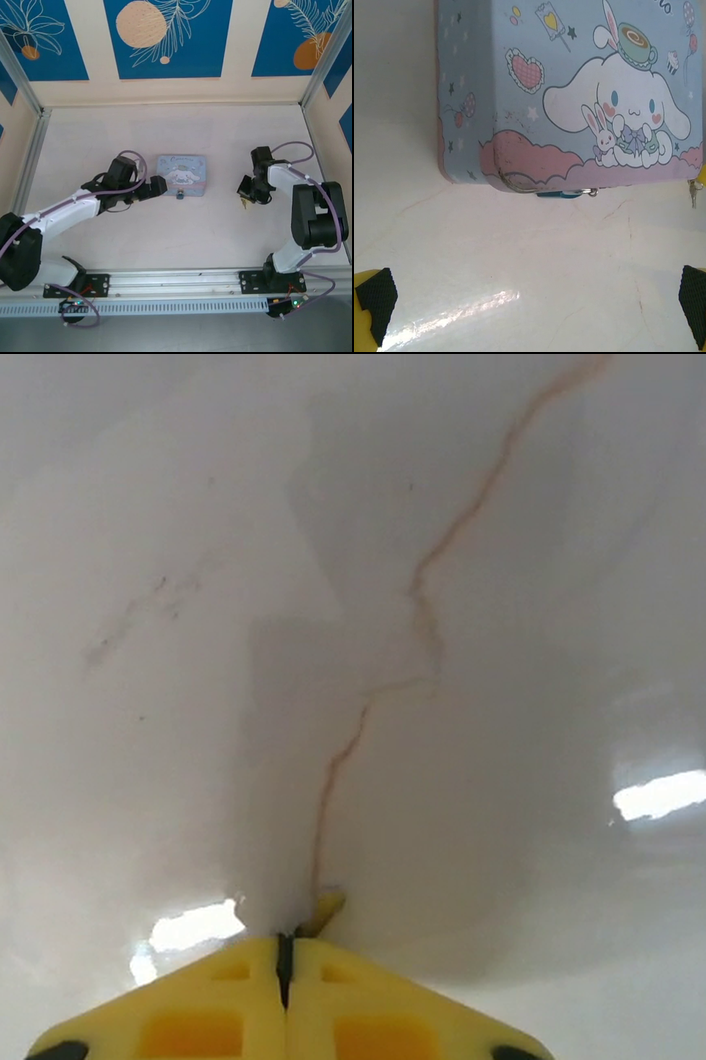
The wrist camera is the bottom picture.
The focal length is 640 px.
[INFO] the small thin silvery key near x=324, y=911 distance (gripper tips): 11 mm
